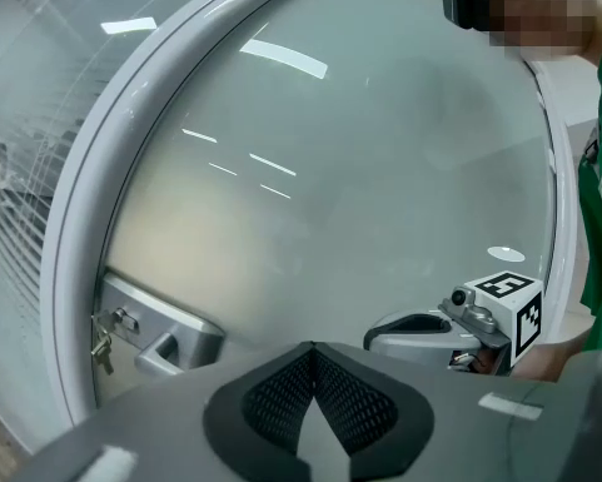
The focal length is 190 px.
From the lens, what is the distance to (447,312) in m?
0.170

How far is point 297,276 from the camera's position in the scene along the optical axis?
0.676 feet

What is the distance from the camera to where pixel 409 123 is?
0.223m

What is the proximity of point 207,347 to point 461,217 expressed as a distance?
1.265ft

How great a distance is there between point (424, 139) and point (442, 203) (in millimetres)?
98

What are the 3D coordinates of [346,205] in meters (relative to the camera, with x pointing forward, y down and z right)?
(0.212, -0.041, 0.052)

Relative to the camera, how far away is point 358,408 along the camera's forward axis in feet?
0.185

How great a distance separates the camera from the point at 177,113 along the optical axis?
0.185m

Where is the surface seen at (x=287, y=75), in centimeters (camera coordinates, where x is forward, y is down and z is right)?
(20.2, -21.4, -2.1)

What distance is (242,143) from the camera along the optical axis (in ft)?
0.648

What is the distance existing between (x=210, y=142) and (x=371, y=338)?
26.1 centimetres

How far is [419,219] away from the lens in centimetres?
22.4

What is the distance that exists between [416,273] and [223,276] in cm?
24.0

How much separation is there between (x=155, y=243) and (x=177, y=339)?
10.7 cm

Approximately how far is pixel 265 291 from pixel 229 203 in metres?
0.103

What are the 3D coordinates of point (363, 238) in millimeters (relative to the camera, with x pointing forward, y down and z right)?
(215, -3, 74)

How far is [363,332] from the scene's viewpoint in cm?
21.6

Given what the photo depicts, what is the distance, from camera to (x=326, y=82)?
0.683ft
